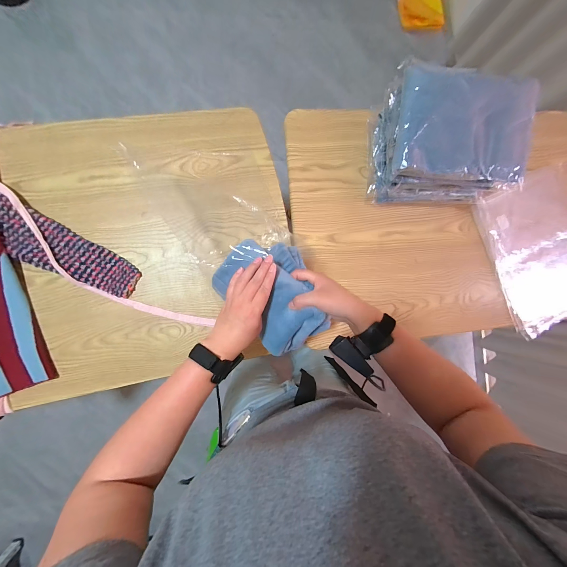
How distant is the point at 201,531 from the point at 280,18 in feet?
6.899

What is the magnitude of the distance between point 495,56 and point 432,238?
1182 millimetres

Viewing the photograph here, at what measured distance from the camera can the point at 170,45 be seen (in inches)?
51.85

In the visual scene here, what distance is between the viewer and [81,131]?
0.538 m

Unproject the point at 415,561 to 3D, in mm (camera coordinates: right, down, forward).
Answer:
(78, 164, 142)

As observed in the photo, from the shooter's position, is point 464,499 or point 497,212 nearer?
point 464,499

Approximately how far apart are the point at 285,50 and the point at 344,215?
1379 millimetres

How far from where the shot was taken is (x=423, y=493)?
0.565 ft

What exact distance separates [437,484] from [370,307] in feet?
0.725

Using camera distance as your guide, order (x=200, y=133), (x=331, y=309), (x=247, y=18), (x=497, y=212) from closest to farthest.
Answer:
(x=331, y=309) → (x=200, y=133) → (x=497, y=212) → (x=247, y=18)

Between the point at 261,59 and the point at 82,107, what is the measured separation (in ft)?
3.238

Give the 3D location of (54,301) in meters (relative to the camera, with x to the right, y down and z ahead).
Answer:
(-0.503, 0.039, 0.528)

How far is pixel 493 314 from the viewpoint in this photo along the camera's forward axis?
0.650m

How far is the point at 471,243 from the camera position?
0.637 m

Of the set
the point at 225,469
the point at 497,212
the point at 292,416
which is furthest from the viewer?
the point at 497,212

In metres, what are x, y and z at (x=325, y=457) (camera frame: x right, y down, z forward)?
(0.037, 0.154, 0.212)

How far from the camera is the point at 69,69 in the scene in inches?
48.54

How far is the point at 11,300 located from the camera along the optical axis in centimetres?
50.2

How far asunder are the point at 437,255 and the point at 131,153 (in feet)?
2.547

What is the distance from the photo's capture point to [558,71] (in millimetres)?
914

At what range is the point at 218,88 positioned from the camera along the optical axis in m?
1.297

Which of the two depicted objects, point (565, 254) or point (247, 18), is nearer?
point (565, 254)

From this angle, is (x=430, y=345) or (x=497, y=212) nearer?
(x=497, y=212)
